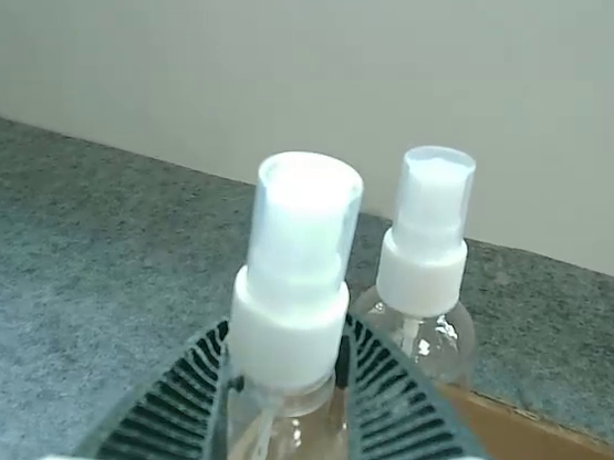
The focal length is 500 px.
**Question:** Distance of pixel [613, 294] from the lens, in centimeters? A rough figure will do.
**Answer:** 29 cm.

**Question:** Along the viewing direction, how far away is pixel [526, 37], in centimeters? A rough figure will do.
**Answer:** 26 cm.

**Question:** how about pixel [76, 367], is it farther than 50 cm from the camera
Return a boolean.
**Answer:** False

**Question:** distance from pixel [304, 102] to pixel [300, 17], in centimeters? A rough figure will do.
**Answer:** 5 cm.

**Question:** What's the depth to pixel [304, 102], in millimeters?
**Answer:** 342 mm.

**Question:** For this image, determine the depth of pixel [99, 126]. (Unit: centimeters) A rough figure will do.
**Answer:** 45 cm.

